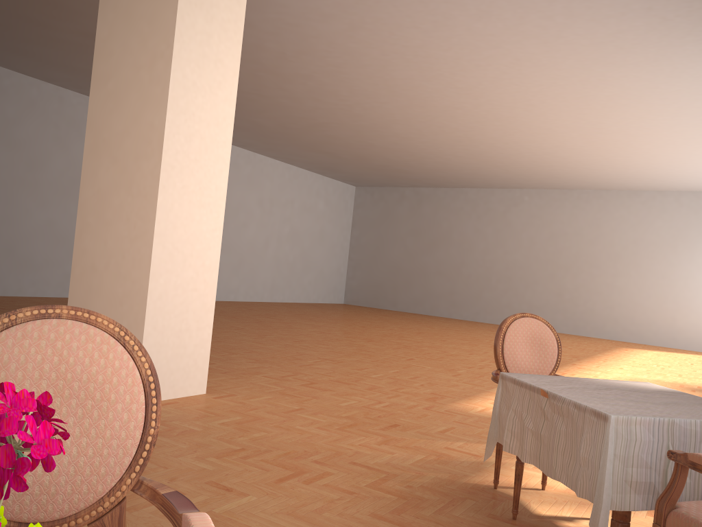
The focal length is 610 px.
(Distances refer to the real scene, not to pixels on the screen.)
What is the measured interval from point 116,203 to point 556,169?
1209cm

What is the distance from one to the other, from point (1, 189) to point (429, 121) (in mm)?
7789

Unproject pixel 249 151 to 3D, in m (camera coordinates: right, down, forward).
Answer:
(-2.69, -3.16, 16.08)

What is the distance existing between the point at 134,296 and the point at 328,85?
6412mm

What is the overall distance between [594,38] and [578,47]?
1.05 ft

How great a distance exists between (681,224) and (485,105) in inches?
333

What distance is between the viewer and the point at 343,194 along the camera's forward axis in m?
20.1

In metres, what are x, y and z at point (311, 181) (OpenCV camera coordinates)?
(-1.20, -2.72, 18.53)

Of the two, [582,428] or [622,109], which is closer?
[582,428]

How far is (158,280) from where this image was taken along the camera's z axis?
4257mm

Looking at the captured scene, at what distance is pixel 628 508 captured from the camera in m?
1.97

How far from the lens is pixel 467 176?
16596mm

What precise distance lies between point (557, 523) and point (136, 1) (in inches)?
171

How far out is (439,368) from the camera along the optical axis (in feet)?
24.6

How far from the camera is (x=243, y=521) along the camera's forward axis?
8.10ft

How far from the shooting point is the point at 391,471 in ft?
10.8

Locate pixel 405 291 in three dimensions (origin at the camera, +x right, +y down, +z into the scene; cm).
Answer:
(174, 67, 1946)

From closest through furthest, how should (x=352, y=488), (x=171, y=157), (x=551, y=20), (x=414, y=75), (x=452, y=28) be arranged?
(x=352, y=488), (x=171, y=157), (x=551, y=20), (x=452, y=28), (x=414, y=75)

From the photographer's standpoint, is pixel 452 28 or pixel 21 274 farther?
pixel 21 274

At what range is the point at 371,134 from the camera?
503 inches

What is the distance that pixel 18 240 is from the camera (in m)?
11.1

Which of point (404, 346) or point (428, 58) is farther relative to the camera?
point (404, 346)

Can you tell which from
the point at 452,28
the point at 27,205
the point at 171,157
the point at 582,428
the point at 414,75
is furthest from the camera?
the point at 27,205
